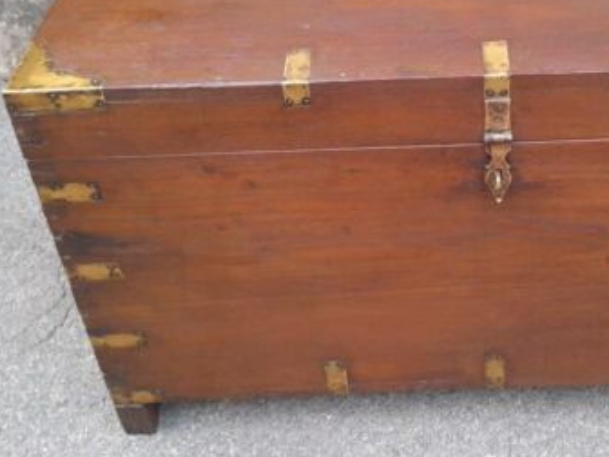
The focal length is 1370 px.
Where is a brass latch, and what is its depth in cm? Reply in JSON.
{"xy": [497, 118], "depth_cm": 128.9}
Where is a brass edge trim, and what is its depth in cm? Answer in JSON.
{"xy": [49, 87], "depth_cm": 126.3}
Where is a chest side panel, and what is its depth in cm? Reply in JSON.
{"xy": [495, 265], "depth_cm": 141.0}
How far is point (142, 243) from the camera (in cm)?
137.0
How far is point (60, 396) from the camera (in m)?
1.576
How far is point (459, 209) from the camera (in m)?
1.362
